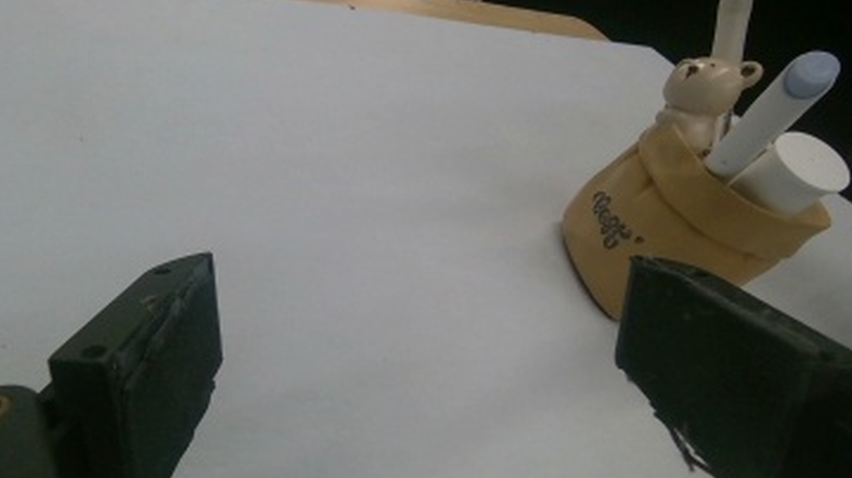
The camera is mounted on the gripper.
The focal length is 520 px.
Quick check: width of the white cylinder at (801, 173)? Approximately 3.0cm.
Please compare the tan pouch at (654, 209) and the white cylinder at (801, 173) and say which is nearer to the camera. The white cylinder.
